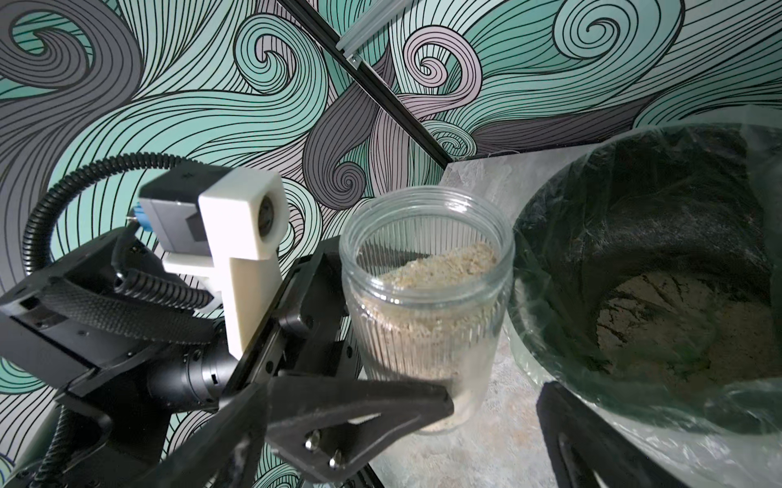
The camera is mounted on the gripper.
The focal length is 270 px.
| end effector to the jar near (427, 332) axial | 0.02 m |
| offset from gripper axis to the jar | 0.01 m to the right; 0.01 m up |
